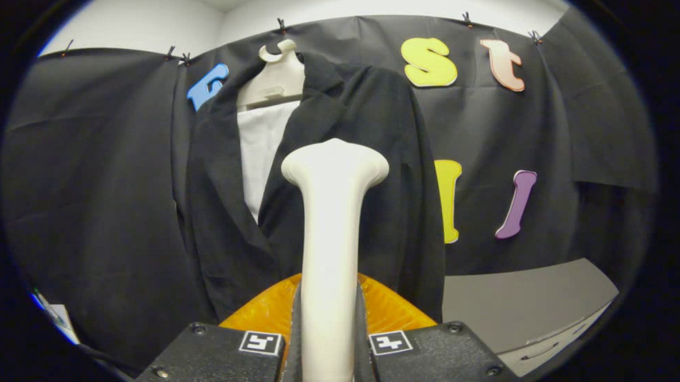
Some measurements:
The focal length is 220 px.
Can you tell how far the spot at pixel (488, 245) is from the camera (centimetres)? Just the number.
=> 66.7
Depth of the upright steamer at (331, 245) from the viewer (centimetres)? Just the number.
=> 12.0
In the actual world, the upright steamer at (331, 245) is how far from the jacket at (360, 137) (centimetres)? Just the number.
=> 19.4
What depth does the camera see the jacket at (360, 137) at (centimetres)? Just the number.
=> 27.4
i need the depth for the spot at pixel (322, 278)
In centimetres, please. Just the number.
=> 10.8
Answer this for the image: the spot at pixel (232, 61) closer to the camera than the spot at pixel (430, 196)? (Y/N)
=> N.
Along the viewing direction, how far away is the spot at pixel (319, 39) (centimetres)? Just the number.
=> 68.7
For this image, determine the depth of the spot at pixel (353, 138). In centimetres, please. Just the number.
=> 27.5
